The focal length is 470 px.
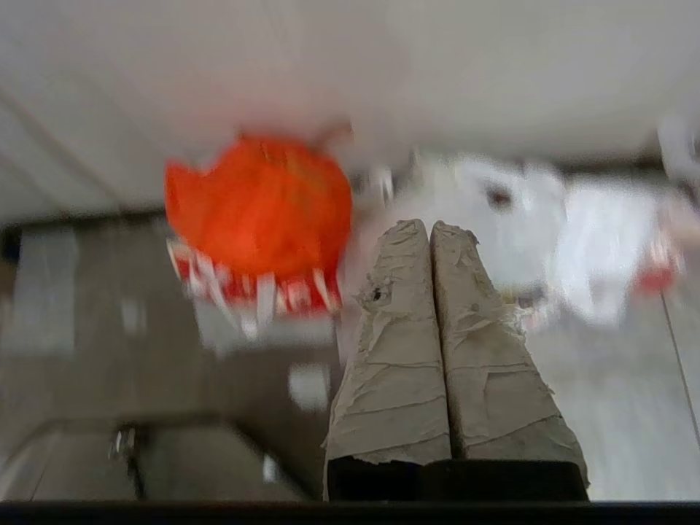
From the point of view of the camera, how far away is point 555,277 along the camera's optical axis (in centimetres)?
69.3

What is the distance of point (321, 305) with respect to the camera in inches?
30.33

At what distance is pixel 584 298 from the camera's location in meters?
0.680

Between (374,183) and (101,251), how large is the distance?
55.1 centimetres

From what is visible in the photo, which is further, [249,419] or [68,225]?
[68,225]

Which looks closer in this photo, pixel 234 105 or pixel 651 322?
pixel 234 105

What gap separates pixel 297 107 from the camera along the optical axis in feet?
2.129

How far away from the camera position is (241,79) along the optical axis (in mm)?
591

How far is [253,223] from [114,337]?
465mm

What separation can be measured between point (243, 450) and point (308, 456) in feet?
0.770

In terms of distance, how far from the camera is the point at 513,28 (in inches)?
20.54

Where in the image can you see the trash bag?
(502,212)

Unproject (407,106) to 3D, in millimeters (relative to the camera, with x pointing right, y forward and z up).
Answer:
(81, 654, 218)

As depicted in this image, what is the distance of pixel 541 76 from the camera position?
0.602m

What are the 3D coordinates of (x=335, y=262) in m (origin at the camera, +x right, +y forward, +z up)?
(-0.021, 0.686, 0.000)

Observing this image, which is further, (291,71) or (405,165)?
(405,165)

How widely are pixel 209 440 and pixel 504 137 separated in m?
0.614

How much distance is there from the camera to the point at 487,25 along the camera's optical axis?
1.701 feet
